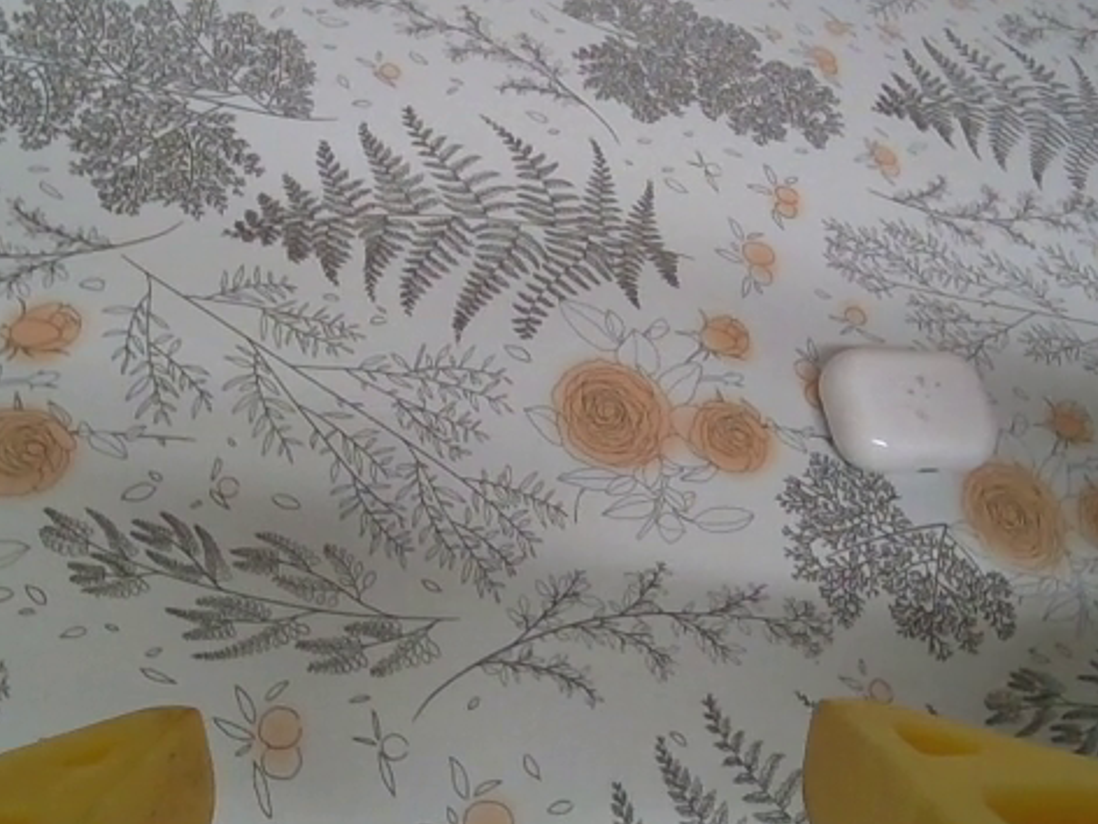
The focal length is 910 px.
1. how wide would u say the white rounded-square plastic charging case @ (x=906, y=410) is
4.2 centimetres
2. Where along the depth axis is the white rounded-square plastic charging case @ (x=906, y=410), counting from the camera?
29.7 centimetres
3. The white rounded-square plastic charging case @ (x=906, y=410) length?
5.9 centimetres
